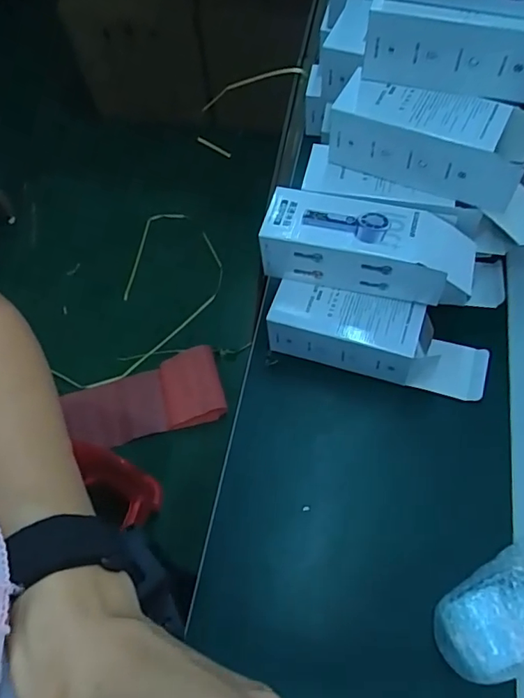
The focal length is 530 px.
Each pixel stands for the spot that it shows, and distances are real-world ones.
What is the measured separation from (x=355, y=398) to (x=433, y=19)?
0.388 meters

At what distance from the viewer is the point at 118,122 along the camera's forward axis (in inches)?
80.21

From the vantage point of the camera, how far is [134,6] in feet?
5.270

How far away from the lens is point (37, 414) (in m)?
0.269

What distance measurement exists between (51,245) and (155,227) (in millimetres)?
332

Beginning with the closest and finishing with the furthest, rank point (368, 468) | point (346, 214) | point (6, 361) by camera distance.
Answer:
1. point (6, 361)
2. point (346, 214)
3. point (368, 468)

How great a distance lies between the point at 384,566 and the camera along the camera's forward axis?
600 mm

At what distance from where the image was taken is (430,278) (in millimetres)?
531

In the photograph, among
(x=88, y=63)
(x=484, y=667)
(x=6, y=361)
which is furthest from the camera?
(x=88, y=63)

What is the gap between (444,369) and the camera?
1.998 ft

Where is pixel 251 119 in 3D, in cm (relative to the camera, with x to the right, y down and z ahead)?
(-3.3, -75.1, 173.1)

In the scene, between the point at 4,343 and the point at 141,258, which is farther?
the point at 141,258

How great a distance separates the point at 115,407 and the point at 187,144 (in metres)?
1.074

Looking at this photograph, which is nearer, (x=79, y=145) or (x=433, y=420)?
(x=433, y=420)

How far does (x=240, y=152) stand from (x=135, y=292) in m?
0.640

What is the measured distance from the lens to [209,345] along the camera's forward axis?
1.495 m

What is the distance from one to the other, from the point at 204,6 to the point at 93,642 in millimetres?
1751

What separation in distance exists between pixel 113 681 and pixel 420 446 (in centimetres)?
47.8

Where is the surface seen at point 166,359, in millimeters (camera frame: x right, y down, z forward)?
(-262, 28, 1460)

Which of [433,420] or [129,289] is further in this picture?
[129,289]

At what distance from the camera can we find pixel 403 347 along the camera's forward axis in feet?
1.802

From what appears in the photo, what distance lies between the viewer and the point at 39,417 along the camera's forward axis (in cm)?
26.9

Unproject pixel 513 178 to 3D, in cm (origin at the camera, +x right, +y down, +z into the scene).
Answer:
(24.2, -16.4, 51.0)
